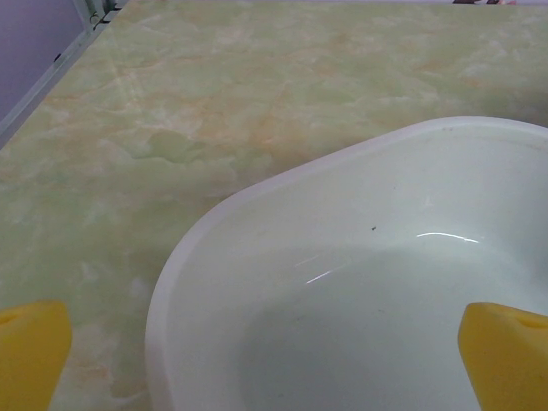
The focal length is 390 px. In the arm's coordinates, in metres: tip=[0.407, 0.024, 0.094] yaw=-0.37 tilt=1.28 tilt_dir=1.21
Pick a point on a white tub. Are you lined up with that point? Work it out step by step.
White tub: pixel (313, 297)
Spot straight below the gripper: (273, 390)
Offset right in the image ≈ 0.017 m
Offset up in the image ≈ 0.036 m
Image right, in the arm's axes = (cos(yaw), sin(yaw)) = (cos(-0.37), sin(-0.37)) = (0.932, -0.362)
Image up, in the arm's axes = (-sin(yaw), cos(yaw)) = (0.362, 0.932)
Move = offset right × image right + offset up × image up = 0.017 × (0.932, -0.362) + 0.036 × (0.362, 0.932) = (0.029, 0.027) m
Goal = tip + move = (0.407, 0.024) + (0.029, 0.027) = (0.436, 0.051) m
Distance to move = √(0.029² + 0.027²) = 0.040 m
Lined up (within 0.02 m)? 0.040 ≥ 0.02, so no
